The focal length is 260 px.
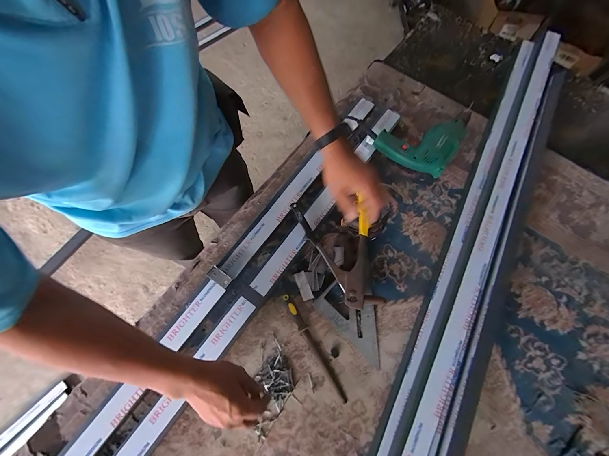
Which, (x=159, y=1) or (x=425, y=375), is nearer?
(x=159, y=1)

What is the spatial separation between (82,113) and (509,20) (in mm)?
2223

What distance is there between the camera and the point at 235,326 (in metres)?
0.51

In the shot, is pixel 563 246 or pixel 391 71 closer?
pixel 563 246

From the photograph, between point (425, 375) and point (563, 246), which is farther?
point (563, 246)

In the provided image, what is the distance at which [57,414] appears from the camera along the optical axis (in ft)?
1.53

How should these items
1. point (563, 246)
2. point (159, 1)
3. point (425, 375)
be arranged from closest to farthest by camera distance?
point (159, 1), point (425, 375), point (563, 246)

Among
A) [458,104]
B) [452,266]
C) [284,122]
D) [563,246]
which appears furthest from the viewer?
[284,122]

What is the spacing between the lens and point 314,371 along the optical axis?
19.99 inches

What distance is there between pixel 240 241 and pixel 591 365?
2.494ft

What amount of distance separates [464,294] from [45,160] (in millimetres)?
643

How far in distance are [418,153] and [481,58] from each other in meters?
0.47

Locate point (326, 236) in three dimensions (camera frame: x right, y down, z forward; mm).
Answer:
(48, 20, 591)

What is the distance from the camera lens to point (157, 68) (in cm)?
25.2

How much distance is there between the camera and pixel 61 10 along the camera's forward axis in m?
0.16

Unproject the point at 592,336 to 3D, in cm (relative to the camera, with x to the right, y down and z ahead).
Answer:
(59.2, 22.3, 53.5)

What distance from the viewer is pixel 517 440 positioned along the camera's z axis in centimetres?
48.4

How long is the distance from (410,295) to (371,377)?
18.3 centimetres

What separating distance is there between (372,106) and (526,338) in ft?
2.09

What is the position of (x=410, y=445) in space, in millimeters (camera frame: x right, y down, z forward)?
(176, 364, 434)

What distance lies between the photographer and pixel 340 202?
478 mm

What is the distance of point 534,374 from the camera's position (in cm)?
51.7

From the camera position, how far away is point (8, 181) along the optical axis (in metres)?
0.22
